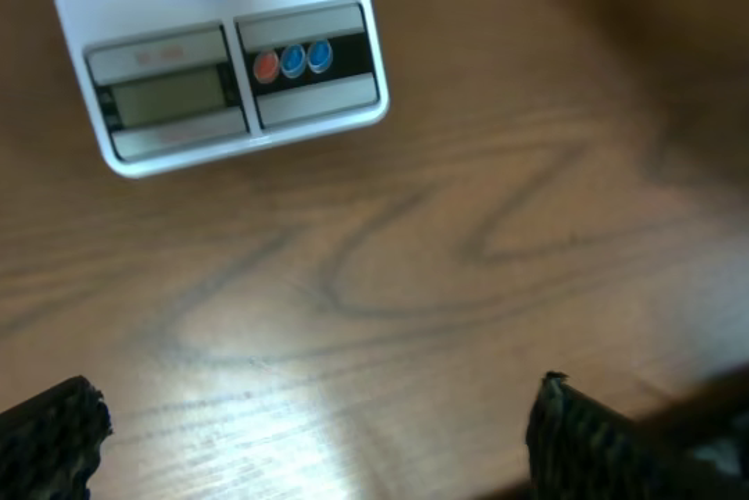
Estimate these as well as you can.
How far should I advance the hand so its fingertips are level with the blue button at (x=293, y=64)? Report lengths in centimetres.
Roughly 18.0 cm.

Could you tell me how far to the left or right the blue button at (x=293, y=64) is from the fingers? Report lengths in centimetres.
That's 1.3 cm to the left.

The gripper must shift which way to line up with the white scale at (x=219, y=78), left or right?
Left for the white scale at (x=219, y=78).

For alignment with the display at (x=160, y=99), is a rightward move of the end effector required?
nope

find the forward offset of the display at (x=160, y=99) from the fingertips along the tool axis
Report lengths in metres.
Looks like 0.161 m.

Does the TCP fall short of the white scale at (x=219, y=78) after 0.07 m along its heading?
yep

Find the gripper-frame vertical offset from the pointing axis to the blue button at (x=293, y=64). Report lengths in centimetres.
It's 5.6 cm up.

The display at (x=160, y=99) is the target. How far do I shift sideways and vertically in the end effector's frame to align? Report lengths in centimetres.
You'd move 7.8 cm to the left and 4.2 cm up.

